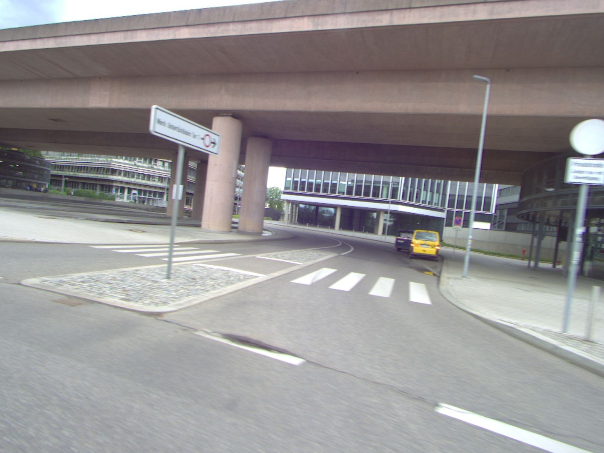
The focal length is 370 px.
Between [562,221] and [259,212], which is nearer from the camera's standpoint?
[259,212]

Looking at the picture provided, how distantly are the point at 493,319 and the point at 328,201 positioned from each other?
63005 millimetres

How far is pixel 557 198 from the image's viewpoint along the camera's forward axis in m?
23.0

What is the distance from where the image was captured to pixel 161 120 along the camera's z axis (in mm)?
7086

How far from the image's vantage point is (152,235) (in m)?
17.3

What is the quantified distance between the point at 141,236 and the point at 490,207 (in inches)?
2545

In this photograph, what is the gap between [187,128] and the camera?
25.5 ft

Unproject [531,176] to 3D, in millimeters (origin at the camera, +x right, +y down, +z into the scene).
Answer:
(16355, -3445, 26711)

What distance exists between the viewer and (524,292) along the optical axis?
43.0ft

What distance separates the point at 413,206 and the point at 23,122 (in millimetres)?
55844

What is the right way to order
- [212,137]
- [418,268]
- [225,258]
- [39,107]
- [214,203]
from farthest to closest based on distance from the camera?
[39,107] > [214,203] > [418,268] > [225,258] > [212,137]

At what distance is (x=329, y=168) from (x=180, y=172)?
58.7 feet

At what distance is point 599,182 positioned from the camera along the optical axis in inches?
261

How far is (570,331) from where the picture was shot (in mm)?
7008

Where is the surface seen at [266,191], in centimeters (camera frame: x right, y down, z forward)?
(-285, -265, 2993)

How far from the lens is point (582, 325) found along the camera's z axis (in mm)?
8227

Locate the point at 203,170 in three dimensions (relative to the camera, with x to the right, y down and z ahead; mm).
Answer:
(-12987, -7124, 49107)

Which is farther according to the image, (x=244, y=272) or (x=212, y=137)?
(x=244, y=272)

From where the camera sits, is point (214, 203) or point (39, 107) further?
point (39, 107)

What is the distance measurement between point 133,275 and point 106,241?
22.4 feet

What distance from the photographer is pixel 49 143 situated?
5329cm

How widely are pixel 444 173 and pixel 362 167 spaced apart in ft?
26.5

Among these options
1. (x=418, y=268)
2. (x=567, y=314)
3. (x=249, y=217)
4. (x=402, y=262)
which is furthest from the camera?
(x=249, y=217)
